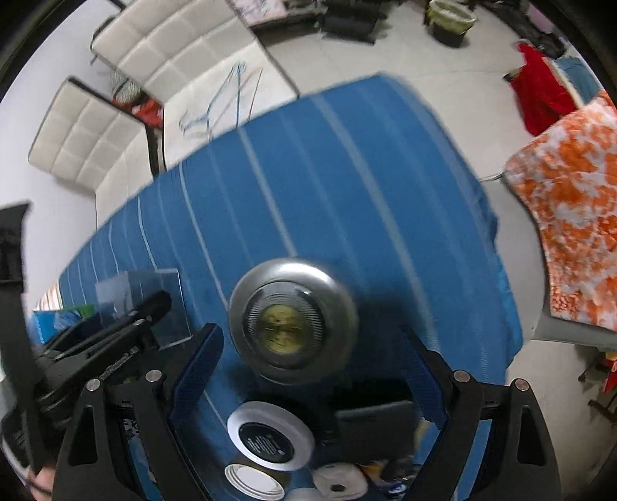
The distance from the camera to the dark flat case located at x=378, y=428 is 12 centimetres.
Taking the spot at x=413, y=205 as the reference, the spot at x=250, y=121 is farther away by 2 centimetres.
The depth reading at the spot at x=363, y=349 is 15 centimetres.
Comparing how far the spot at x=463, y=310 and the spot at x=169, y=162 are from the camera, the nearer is the spot at x=463, y=310.
